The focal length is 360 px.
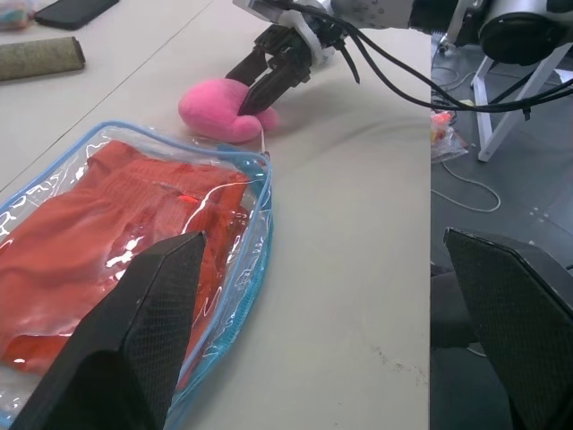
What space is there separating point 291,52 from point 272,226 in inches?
6.89

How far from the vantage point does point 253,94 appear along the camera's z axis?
351 millimetres

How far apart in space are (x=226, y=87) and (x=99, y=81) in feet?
0.737

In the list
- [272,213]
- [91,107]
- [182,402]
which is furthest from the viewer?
[91,107]

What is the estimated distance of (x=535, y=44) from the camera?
0.963 feet

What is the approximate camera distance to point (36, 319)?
0.212 metres

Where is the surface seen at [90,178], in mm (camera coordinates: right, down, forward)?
(-159, -31, 286)

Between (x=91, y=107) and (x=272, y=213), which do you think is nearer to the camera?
(x=272, y=213)

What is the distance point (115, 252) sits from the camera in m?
0.241

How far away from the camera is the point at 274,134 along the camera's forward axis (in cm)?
39.0

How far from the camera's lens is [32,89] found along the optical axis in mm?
444

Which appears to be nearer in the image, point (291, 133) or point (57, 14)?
point (291, 133)

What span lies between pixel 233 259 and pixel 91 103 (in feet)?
1.024

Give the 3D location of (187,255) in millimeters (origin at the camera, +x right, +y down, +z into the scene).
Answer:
(-24, 10, 86)

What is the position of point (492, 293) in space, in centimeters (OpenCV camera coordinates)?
(4.7, 1.7, 7.9)

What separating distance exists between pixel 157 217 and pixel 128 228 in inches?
0.84

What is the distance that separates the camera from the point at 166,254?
7.5cm

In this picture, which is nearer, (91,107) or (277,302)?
(277,302)

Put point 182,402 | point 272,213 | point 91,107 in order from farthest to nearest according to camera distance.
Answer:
point 91,107 → point 272,213 → point 182,402

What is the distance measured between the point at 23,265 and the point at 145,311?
218 mm

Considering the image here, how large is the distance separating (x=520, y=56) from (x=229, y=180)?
0.906 feet

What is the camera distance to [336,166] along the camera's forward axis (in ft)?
1.198

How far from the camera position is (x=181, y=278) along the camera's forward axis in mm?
81
